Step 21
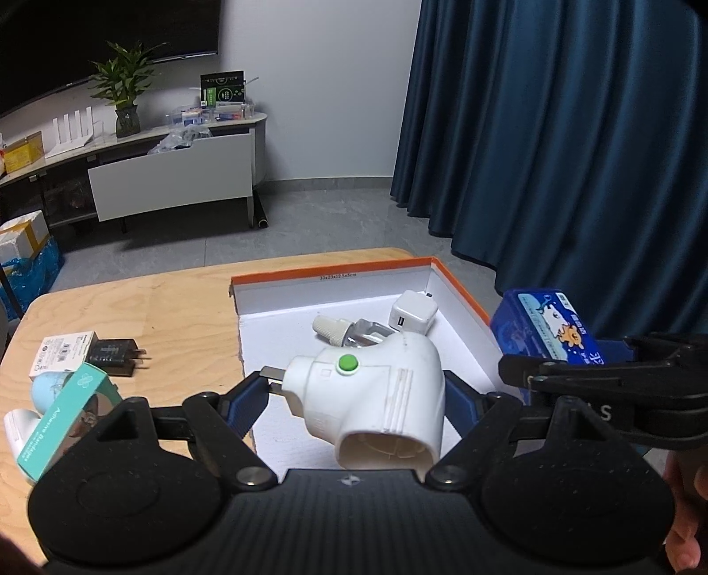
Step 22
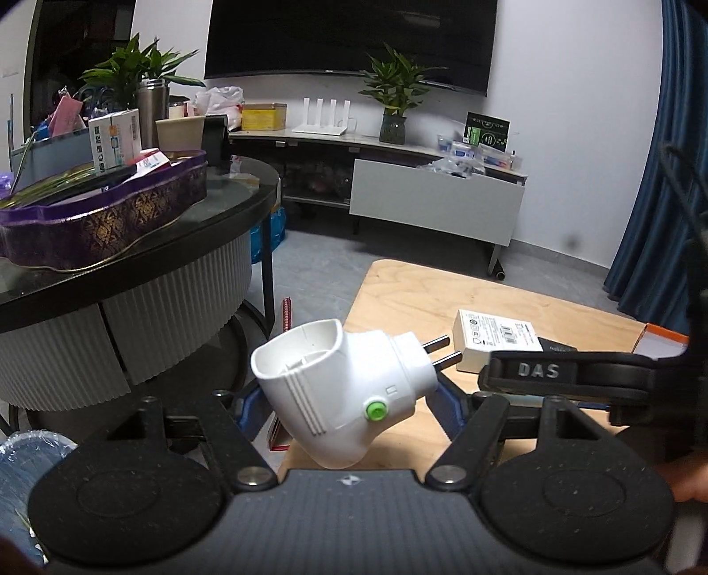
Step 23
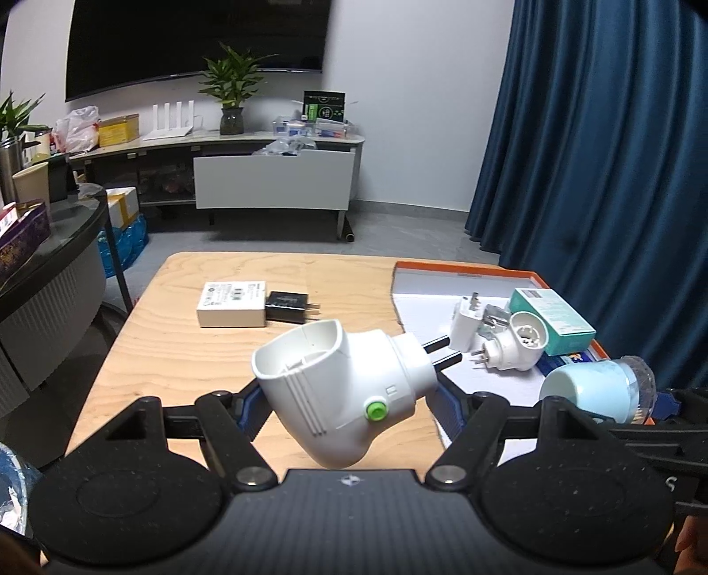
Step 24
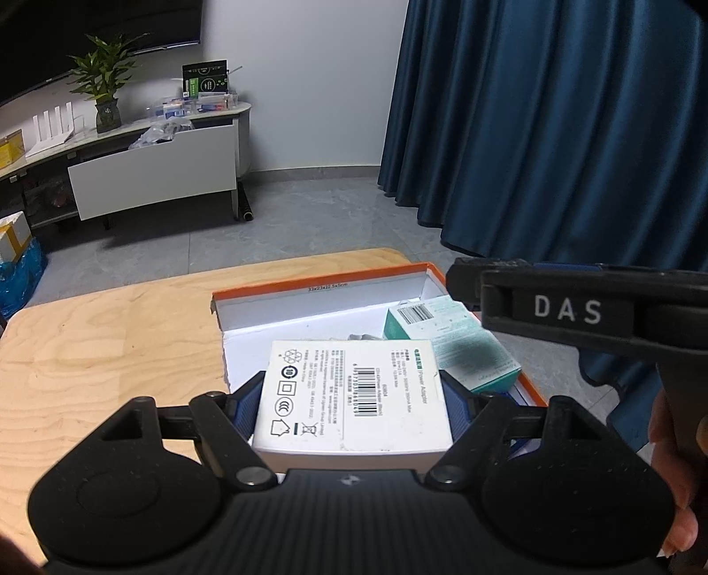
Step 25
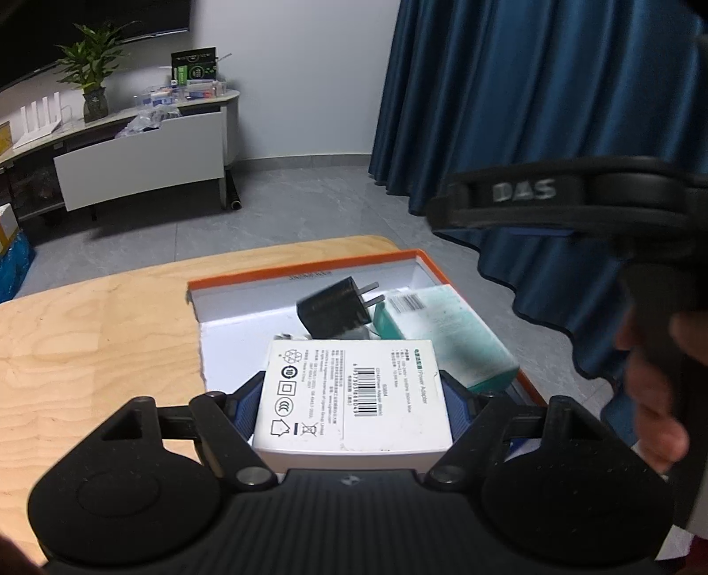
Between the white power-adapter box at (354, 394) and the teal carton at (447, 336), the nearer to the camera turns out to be the white power-adapter box.
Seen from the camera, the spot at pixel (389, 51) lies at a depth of 124.1 centimeters.
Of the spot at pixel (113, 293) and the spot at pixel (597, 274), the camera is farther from the spot at pixel (597, 274).
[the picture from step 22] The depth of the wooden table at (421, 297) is 37.2 centimeters.
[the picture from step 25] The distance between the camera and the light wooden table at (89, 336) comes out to 24.7 centimeters.
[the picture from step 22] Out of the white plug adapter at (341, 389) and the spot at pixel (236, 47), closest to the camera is the white plug adapter at (341, 389).
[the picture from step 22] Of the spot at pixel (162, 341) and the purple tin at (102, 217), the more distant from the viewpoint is the spot at pixel (162, 341).
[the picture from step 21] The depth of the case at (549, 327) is 17.2 centimeters.
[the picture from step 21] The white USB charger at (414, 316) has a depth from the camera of 31.4 centimeters.
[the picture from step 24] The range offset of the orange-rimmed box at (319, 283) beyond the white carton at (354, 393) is 18.3 centimeters.
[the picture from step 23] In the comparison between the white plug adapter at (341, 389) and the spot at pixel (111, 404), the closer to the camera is the white plug adapter at (341, 389).
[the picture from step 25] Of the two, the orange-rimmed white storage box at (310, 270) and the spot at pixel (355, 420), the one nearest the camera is the spot at pixel (355, 420).
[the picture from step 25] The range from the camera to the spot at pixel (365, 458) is 10.6 centimeters.
